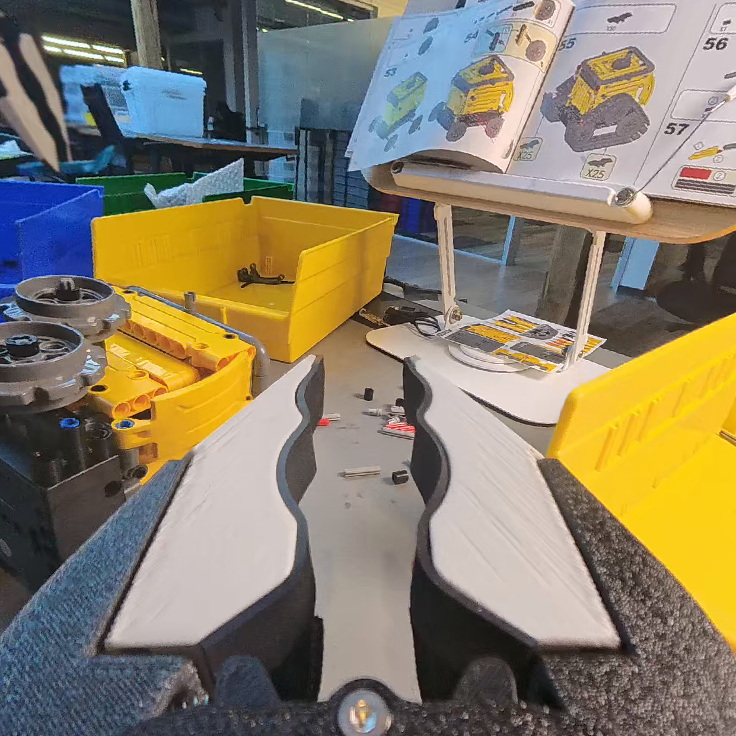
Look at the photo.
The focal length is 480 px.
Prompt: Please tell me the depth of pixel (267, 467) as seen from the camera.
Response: 3.6 inches

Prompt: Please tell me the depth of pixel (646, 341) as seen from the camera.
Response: 105.5 inches

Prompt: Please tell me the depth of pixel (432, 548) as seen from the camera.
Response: 2.9 inches

